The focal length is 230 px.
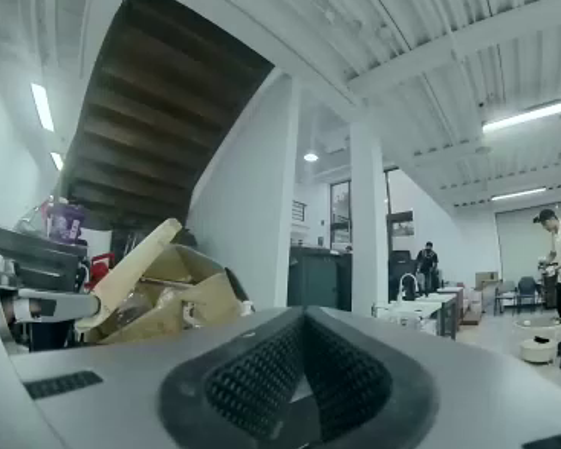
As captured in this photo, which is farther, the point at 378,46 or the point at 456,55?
the point at 378,46

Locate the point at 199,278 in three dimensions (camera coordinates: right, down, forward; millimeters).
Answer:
(-445, 301, 1262)

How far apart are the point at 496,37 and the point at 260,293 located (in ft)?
8.297

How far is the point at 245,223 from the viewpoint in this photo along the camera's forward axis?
1.800 metres

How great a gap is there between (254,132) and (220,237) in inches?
39.14

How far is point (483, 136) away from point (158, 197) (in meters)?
4.314

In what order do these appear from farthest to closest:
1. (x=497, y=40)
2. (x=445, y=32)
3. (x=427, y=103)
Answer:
(x=427, y=103) > (x=445, y=32) > (x=497, y=40)

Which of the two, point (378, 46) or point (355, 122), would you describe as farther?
point (355, 122)

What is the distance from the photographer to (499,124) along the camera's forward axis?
1.639 meters

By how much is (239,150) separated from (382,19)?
169.2 cm

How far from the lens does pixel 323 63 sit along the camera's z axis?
5.351 feet

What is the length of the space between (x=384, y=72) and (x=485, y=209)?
16.269 ft

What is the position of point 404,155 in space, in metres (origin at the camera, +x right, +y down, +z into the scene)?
(1.838, -1.013, 3.032)

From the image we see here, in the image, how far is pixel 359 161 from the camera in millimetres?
2104

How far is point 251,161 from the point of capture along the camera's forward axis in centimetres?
191.9

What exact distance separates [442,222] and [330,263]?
489.8 centimetres

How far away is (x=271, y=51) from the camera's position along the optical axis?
1.462 meters

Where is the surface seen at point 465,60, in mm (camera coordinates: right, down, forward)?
(1647, -1452, 1368)

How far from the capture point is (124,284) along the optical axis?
0.288 metres

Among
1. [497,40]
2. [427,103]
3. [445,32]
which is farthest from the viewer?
[427,103]

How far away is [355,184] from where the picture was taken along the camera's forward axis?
2104 mm

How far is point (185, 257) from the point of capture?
1.273 metres

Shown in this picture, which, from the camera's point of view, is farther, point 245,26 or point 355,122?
point 355,122
